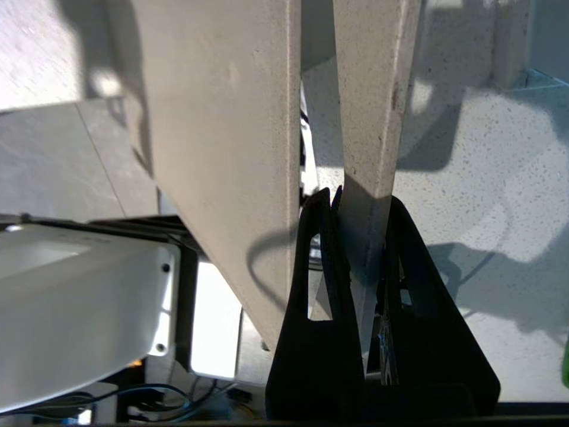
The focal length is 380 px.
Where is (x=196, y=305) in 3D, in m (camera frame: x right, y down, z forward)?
(-0.093, 0.099, 0.416)

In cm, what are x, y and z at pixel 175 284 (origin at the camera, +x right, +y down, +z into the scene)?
(-11.3, 7.5, 41.0)

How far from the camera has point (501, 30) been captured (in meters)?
0.311

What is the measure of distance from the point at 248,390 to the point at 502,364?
0.967 ft

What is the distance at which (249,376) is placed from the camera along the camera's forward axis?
0.425 meters

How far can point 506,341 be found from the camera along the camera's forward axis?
40.4cm

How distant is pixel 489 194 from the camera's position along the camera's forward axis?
1.163ft

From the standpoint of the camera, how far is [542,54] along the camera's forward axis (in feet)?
0.861

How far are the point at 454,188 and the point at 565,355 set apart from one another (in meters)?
0.237

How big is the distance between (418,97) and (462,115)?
1.77 inches

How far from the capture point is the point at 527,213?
35.2 centimetres

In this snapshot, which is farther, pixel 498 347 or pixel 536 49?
pixel 498 347

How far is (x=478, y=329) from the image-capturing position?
1.324ft

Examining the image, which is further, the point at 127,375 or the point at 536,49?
the point at 127,375

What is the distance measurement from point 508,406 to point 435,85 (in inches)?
14.79

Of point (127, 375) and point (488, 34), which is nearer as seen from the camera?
point (488, 34)

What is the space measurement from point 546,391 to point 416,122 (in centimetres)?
35.3

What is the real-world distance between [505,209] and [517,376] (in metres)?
0.213

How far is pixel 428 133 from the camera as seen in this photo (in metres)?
0.355

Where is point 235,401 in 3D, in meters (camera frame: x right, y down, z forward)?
(-0.054, 0.211, 0.433)

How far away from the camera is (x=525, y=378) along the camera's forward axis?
0.416 meters
